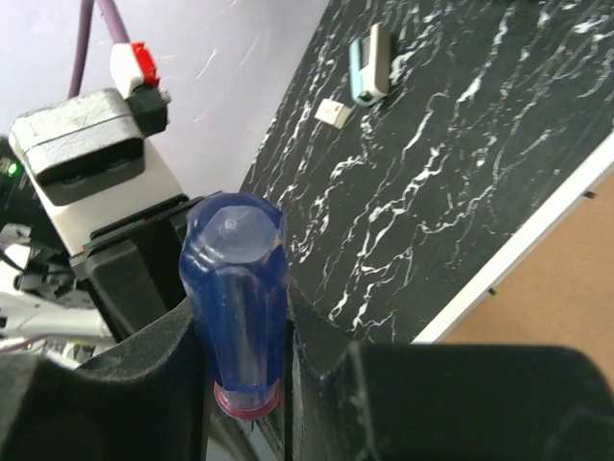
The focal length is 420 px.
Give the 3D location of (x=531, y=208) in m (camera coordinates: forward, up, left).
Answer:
(0.360, 0.018, -0.184)

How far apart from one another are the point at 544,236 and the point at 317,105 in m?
0.418

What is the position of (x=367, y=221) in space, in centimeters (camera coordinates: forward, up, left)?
(50.3, 1.1, -7.1)

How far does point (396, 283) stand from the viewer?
444mm

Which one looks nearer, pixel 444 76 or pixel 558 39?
pixel 558 39

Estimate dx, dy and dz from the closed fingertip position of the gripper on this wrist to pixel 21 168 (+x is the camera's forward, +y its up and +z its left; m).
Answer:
(0.062, 0.053, 0.132)

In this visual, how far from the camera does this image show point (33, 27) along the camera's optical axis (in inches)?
22.23

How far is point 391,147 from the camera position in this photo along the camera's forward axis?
506 mm

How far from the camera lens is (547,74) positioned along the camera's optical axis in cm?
38.0

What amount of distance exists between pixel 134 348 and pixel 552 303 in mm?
322

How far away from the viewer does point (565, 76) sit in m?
0.367

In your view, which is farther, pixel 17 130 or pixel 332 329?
pixel 17 130

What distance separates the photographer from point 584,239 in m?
0.314

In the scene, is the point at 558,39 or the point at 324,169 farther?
the point at 324,169

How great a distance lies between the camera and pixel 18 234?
21.8cm

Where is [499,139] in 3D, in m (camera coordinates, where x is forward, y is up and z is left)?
(0.398, 0.083, -0.176)

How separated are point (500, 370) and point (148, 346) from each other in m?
0.067

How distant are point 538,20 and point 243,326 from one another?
43.9cm

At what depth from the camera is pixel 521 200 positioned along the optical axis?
0.367 m

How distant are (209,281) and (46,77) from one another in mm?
681

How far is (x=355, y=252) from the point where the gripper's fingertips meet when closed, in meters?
0.367

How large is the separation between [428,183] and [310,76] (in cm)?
34.7

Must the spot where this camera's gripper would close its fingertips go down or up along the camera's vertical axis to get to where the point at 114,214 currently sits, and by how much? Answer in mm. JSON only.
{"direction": "up", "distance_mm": 26}

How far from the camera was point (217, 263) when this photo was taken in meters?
0.083

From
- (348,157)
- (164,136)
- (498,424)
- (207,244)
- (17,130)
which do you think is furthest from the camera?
(164,136)

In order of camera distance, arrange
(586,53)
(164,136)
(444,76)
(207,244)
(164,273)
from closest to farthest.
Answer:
(207,244) < (164,273) < (586,53) < (444,76) < (164,136)

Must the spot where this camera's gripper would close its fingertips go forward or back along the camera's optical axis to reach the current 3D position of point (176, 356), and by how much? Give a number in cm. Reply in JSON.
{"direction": "back", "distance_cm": 7.3}
